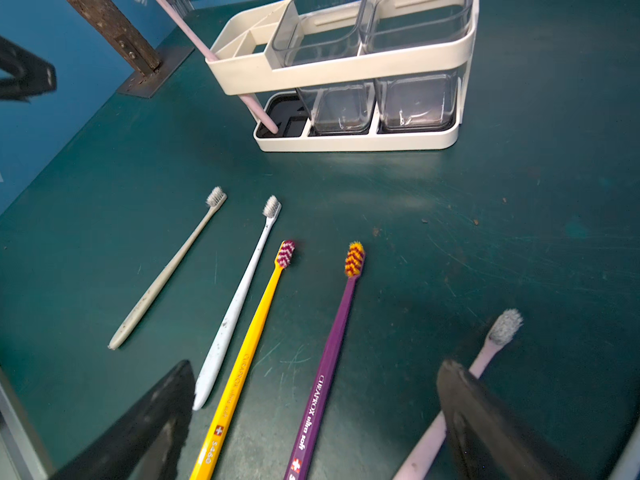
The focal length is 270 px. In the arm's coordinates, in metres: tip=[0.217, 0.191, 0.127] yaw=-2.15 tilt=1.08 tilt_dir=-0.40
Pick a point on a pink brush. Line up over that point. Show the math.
Pink brush: at (423, 459)
Where the gripper would land: (362, 397)
Gap right in the image ≈ 0.034 m
Gap up in the image ≈ -0.029 m
Image right, in the arm's axes = (cos(yaw), sin(yaw)) = (cos(-2.15), sin(-2.15)) = (-0.547, -0.837)
Image up, in the arm's axes = (-sin(yaw), cos(yaw)) = (0.837, -0.547)
Move = gap right × image right + gap up × image up = 0.034 × (-0.547, -0.837) + (-0.029) × (0.837, -0.547) = (-0.043, -0.013) m
Goal = tip + move = (0.217, 0.191) + (-0.043, -0.013) = (0.174, 0.178) m
Length of the move = √((-0.043)² + (-0.013)²) = 0.045 m
Lined up to begin with (within 0.02 m)? 0.045 ≥ 0.02, so no
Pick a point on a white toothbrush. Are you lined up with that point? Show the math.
White toothbrush: at (218, 197)
Where the gripper would land: (362, 397)
Gap right in the image ≈ -0.152 m
Gap up in the image ≈ 0.190 m
Image right, in the arm's axes = (cos(yaw), sin(yaw)) = (cos(-2.15), sin(-2.15)) = (-0.547, -0.837)
Image up, in the arm's axes = (-sin(yaw), cos(yaw)) = (0.837, -0.547)
Move = gap right × image right + gap up × image up = -0.152 × (-0.547, -0.837) + 0.190 × (0.837, -0.547) = (0.242, 0.023) m
Goal = tip + move = (0.217, 0.191) + (0.242, 0.023) = (0.459, 0.214) m
Length of the move = √(0.242² + 0.023²) = 0.243 m
Lined up (within 0.02 m)? 0.243 ≥ 0.02, so no
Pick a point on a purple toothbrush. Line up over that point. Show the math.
Purple toothbrush: at (300, 459)
Where the gripper would land: (362, 397)
Gap right in the image ≈ -0.042 m
Gap up in the image ≈ -0.032 m
Image right, in the arm's axes = (cos(yaw), sin(yaw)) = (cos(-2.15), sin(-2.15)) = (-0.547, -0.837)
Image up, in the arm's axes = (-sin(yaw), cos(yaw)) = (0.837, -0.547)
Move = gap right × image right + gap up × image up = -0.042 × (-0.547, -0.837) + (-0.032) × (0.837, -0.547) = (-0.004, 0.053) m
Goal = tip + move = (0.217, 0.191) + (-0.004, 0.053) = (0.213, 0.244) m
Length of the move = √((-0.004)² + 0.053²) = 0.053 m
Lined up to begin with (within 0.02 m)? 0.053 ≥ 0.02, so no
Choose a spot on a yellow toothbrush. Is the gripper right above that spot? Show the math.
Yellow toothbrush: at (220, 424)
Where the gripper would land: (362, 397)
Gap right in the image ≈ -0.104 m
Gap up in the image ≈ -0.016 m
Image right, in the arm's axes = (cos(yaw), sin(yaw)) = (cos(-2.15), sin(-2.15)) = (-0.547, -0.837)
Image up, in the arm's axes = (-sin(yaw), cos(yaw)) = (0.837, -0.547)
Move = gap right × image right + gap up × image up = -0.104 × (-0.547, -0.837) + (-0.016) × (0.837, -0.547) = (0.043, 0.096) m
Goal = tip + move = (0.217, 0.191) + (0.043, 0.096) = (0.260, 0.287) m
Length of the move = √(0.043² + 0.096²) = 0.105 m
Lined up (within 0.02 m)? 0.105 ≥ 0.02, so no
